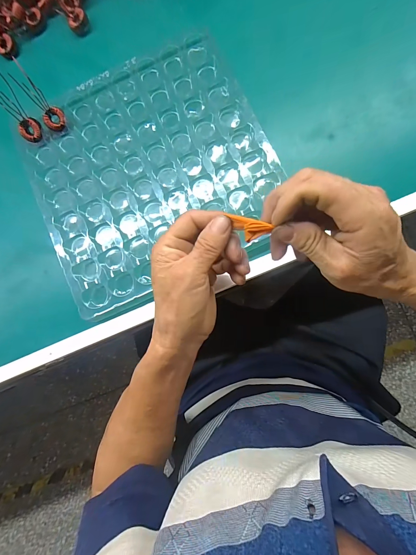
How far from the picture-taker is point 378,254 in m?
0.175

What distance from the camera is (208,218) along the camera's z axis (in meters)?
0.224

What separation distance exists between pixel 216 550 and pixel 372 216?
9.17 inches

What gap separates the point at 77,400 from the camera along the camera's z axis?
1.097m

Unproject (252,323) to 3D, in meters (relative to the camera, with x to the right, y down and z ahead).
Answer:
(0.082, 0.086, 0.487)

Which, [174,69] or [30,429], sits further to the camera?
[30,429]

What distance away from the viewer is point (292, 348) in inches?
17.93

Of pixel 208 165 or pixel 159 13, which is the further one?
pixel 159 13

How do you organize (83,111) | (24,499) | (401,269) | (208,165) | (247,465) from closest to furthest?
1. (401,269)
2. (247,465)
3. (208,165)
4. (83,111)
5. (24,499)

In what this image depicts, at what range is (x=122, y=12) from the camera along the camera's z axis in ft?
1.201

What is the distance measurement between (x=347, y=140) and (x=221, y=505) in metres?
0.392

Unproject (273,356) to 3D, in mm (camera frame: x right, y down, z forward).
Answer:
(113, 136, 450)

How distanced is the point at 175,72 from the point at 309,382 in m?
0.481

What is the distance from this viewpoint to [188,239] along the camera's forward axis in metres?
0.226

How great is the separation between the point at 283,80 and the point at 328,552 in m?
0.440

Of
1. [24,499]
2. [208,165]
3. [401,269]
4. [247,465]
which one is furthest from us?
[24,499]

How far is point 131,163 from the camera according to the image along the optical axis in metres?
0.338

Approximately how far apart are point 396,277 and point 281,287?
285 millimetres

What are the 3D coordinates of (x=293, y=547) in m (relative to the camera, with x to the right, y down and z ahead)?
(0.049, 0.154, 0.149)

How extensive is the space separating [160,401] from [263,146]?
0.306m

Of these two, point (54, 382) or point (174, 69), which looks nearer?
point (174, 69)

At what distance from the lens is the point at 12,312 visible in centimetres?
33.5

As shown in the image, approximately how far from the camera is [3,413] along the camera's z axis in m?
1.047
